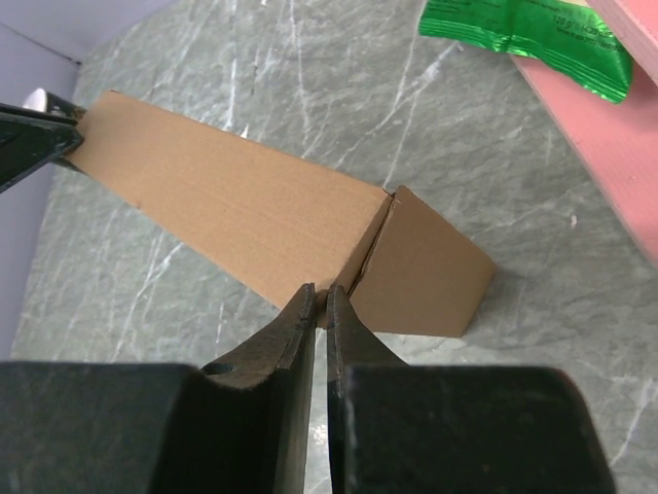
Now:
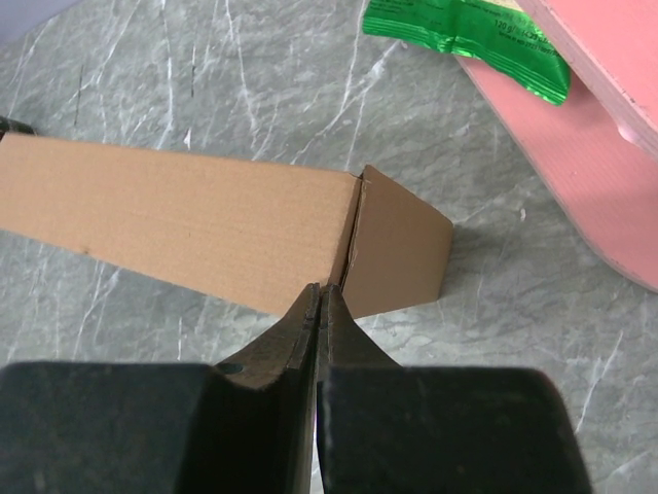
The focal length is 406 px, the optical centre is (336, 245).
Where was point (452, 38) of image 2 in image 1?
[509, 37]
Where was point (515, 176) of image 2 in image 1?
[568, 181]
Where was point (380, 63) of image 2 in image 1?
[435, 65]
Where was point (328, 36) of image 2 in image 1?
[385, 39]
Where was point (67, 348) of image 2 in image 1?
[119, 323]
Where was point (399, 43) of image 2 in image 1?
[455, 46]
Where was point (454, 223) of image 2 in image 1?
[499, 227]
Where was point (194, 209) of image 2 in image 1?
[238, 181]
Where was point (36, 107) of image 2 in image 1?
hidden
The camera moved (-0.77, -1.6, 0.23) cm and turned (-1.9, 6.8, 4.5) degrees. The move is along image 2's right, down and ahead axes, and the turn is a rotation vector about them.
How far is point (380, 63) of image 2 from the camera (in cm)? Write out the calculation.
Match in image 1: (435, 65)
Lens distortion: small
Corrected for the turn = (435, 65) rotated by (1.9, -6.8, -4.5) degrees = (372, 47)
Shift in y = 47 - 63 = -16 px
Pixels from centre = 47 - 245 = -198 px
Depth = (focal length · move down - pixels from centre · move ahead) / shift = (406 · (-1.6) - (-198) · 0.23) / (-16) = (-649.6 - (-45.54)) / (-16) = -604.06 / (-16) = 37.8 cm
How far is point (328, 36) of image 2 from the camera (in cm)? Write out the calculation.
Match in image 1: (385, 39)
Lens distortion: small
Corrected for the turn = (385, 39) rotated by (1.9, -6.8, -4.5) degrees = (320, 21)
Shift in y = 21 - 36 = -15 px
Pixels from centre = 21 - 245 = -224 px
Depth = (focal length · move down - pixels from centre · move ahead) / shift = (406 · (-1.6) - (-224) · 0.23) / (-15) = (-649.6 - (-51.52)) / (-15) = -598.08 / (-15) = 39.9 cm
